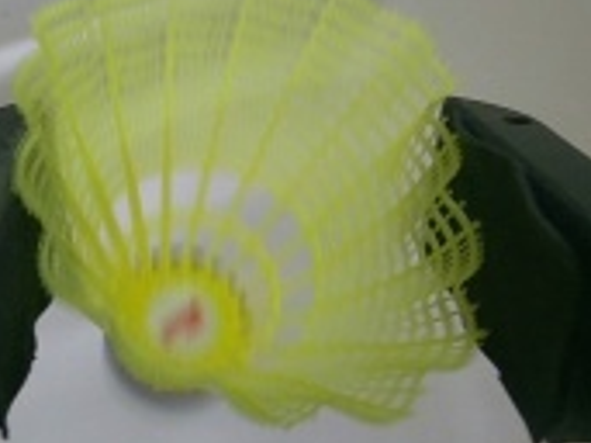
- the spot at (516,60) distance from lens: 8.3 in.
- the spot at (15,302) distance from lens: 3.5 in.
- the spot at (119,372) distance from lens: 7.5 in.
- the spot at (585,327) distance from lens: 3.3 in.
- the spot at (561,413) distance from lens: 3.5 in.
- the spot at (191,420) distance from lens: 7.7 in.
